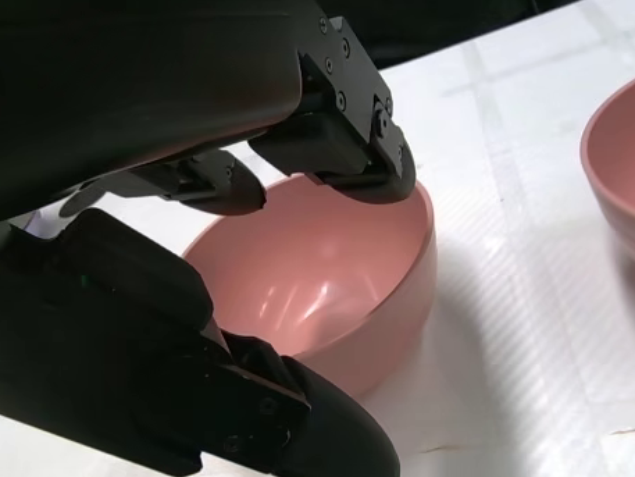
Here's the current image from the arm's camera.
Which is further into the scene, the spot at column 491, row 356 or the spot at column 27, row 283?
The spot at column 491, row 356

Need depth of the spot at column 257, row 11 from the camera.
7.8 centimetres

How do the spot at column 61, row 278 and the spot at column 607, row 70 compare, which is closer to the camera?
The spot at column 61, row 278

